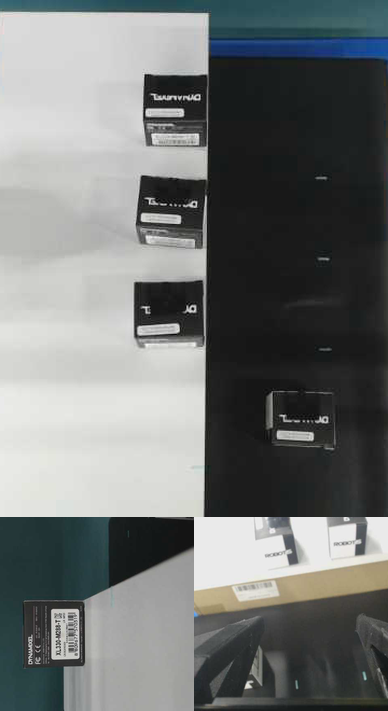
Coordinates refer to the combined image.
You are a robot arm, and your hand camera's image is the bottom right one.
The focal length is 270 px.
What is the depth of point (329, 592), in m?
0.452
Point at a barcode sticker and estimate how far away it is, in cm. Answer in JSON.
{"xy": [255, 591], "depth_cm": 43.1}
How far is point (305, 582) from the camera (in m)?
0.425
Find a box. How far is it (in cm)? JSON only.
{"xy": [258, 668], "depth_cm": 37.9}
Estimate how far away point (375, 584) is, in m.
0.447
